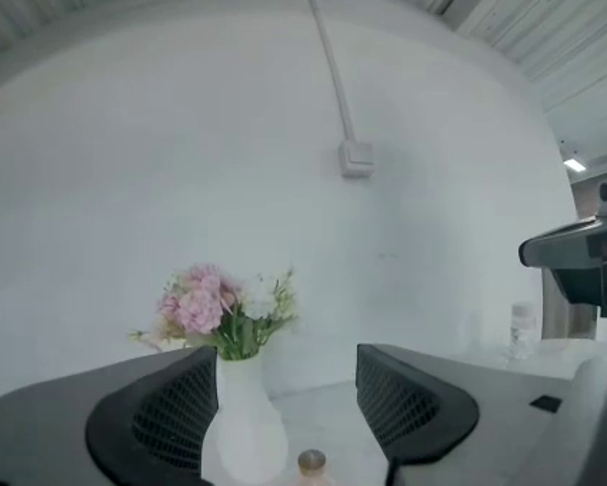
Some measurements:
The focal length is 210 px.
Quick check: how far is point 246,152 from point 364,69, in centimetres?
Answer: 57.5 centimetres
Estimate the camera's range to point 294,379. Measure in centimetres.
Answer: 49.6 centimetres
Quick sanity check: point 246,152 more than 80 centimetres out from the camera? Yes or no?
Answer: no
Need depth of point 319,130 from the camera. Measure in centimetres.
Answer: 59.3 centimetres
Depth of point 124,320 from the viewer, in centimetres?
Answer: 43.5 centimetres
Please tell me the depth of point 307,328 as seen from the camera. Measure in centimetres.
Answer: 52.0 centimetres
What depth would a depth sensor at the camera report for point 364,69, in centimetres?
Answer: 66.6 centimetres
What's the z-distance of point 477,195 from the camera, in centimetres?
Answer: 69.0 centimetres
